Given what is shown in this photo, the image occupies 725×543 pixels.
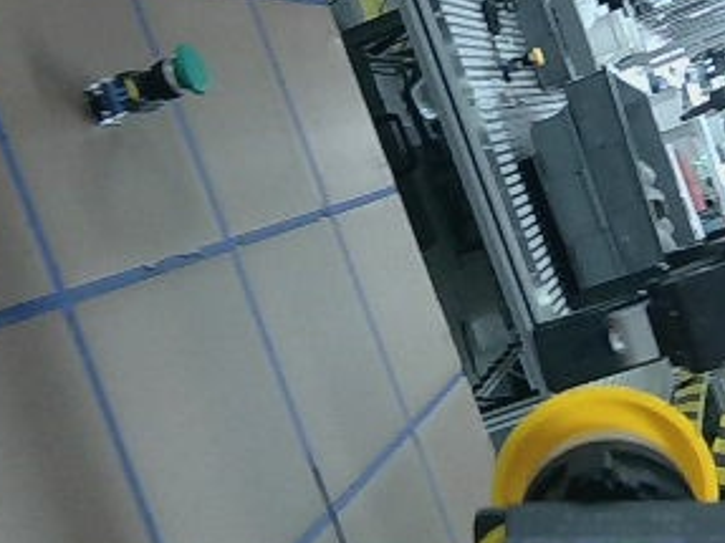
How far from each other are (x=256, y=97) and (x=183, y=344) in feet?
1.125

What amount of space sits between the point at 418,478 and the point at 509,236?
2.690ft

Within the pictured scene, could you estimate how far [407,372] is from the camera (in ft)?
4.135

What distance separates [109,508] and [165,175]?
28.9 cm

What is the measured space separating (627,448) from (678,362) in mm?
164

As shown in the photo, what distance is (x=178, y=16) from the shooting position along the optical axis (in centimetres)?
103.6

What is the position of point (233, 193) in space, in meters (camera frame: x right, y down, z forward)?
(-0.108, -0.067, 1.022)

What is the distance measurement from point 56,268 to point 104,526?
162 mm

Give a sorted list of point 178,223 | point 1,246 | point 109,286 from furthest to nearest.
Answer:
point 178,223 → point 109,286 → point 1,246

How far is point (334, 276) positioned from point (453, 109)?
0.854 meters

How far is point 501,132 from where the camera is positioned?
2.090 metres

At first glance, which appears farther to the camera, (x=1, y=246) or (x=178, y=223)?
(x=178, y=223)

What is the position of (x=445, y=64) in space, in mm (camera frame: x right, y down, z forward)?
(139, -348, 1956)

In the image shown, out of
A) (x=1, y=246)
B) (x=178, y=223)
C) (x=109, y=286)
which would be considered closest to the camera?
(x=1, y=246)

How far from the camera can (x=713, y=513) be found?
0.150 metres

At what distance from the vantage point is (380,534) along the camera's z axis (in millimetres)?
1064

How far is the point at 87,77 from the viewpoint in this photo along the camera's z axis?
872 millimetres

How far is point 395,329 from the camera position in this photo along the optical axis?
1272 mm

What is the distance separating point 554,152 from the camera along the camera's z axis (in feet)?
7.188

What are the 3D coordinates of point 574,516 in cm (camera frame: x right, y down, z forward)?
(2.8, 3.2, 15.3)

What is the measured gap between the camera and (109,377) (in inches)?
30.66

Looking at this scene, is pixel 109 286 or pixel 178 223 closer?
pixel 109 286
